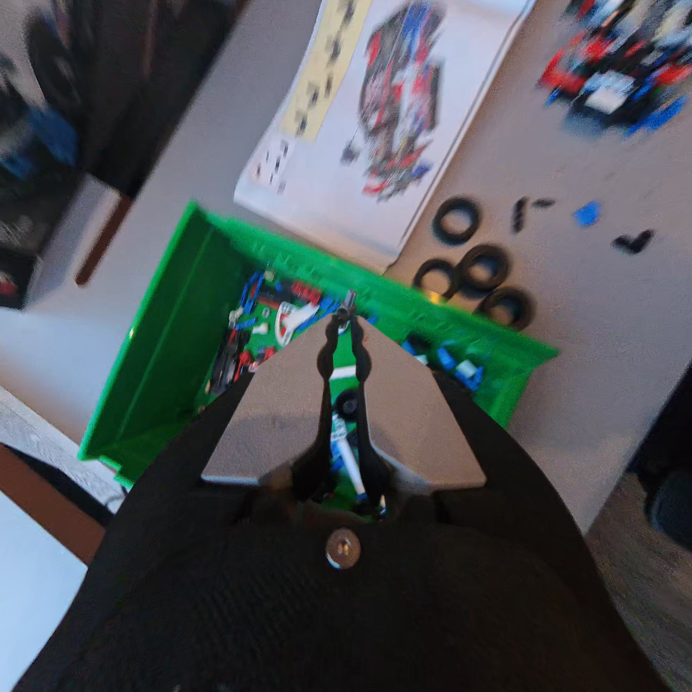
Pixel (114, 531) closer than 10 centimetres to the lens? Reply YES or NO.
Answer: YES
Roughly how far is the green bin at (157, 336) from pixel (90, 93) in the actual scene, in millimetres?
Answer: about 298 millimetres
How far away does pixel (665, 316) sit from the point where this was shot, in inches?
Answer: about 10.5 inches
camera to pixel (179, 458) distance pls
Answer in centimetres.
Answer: about 6.8 centimetres
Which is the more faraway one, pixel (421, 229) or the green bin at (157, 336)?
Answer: pixel (421, 229)
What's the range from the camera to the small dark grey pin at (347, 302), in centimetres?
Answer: about 14.5 centimetres
